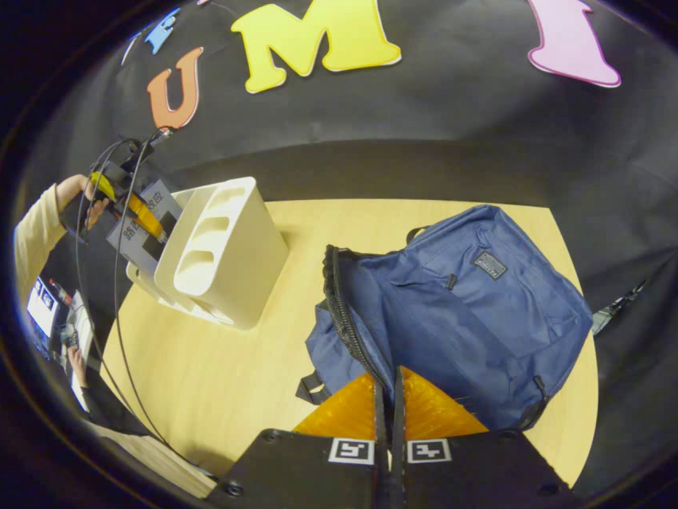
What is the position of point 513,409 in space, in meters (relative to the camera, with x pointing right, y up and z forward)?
(0.189, -0.195, 0.194)

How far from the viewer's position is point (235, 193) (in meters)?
0.44

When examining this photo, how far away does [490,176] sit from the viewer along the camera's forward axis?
41.8 centimetres

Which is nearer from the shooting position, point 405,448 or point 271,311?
point 405,448

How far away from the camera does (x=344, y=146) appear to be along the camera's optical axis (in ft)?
1.63

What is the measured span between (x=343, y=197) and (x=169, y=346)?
1.897 feet

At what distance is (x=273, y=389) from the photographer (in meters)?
0.35

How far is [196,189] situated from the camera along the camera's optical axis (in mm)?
512

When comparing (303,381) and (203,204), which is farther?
(203,204)

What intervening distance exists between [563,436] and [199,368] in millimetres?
626

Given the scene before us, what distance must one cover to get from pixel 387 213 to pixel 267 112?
388 mm

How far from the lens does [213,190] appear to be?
0.49 m

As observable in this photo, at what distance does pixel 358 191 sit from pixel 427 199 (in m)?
0.16

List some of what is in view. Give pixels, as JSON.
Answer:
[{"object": "unzipped schoolbag", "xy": [469, 311]}]

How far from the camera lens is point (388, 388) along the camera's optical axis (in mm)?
108

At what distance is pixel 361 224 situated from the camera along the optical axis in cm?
54.7

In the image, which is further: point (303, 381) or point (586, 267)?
point (586, 267)

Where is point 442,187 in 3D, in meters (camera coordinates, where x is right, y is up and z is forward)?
(0.206, 0.161, 0.491)
